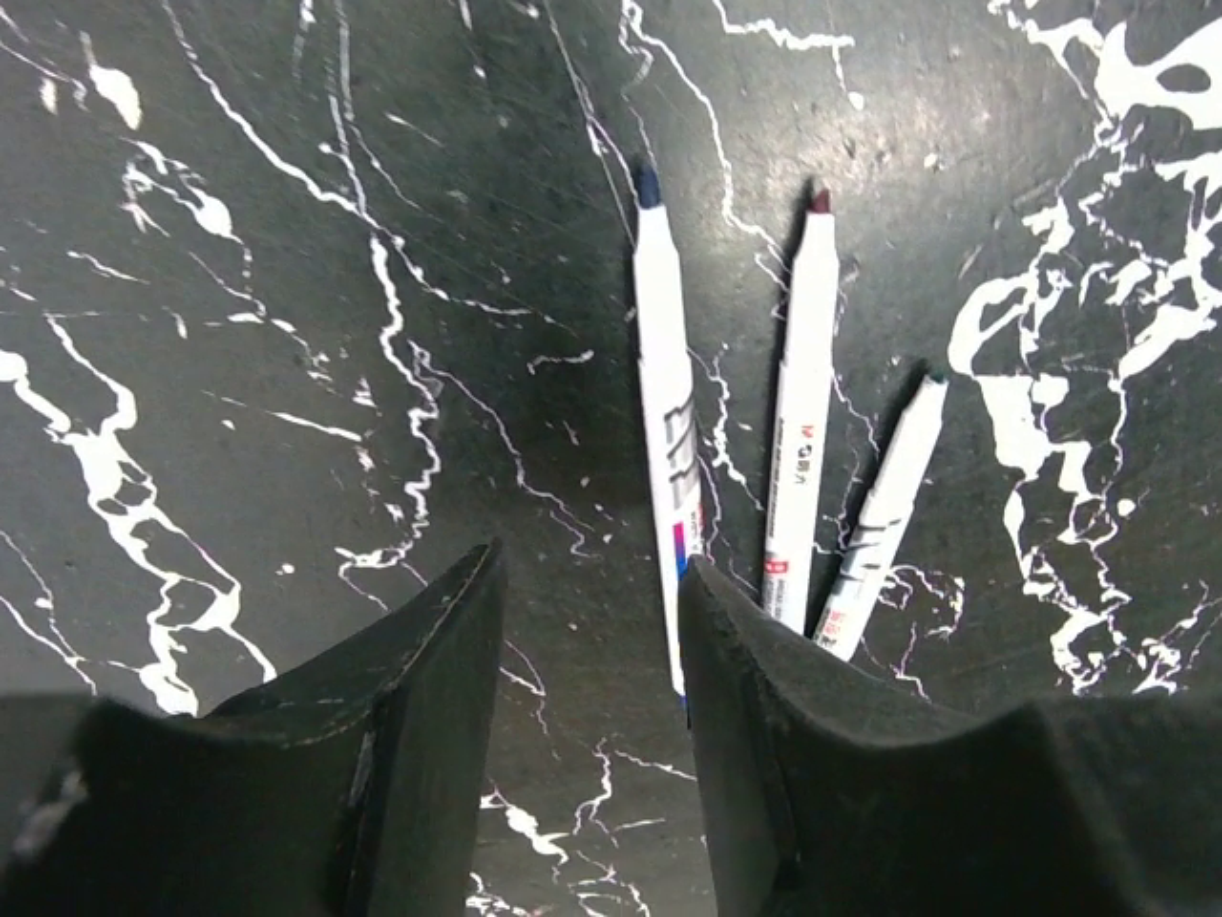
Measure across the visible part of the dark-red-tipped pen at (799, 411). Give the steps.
Real size ≈ 1.0 cm
Opposite edges: (773, 409), (827, 414)
Apparent size = sqrt((827 - 773)^2 + (414 - 409)^2) = 54 px
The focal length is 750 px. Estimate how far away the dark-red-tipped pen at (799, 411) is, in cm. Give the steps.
Distance = focal length * real size / apparent size = 750 * 1.0 / 54 = 13.9 cm
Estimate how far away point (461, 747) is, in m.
0.10
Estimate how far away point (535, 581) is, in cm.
18.1
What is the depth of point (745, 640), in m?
0.09
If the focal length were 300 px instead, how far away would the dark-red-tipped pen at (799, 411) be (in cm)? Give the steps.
Distance = focal length * real size / apparent size = 300 * 1.0 / 54 = 5.6 cm
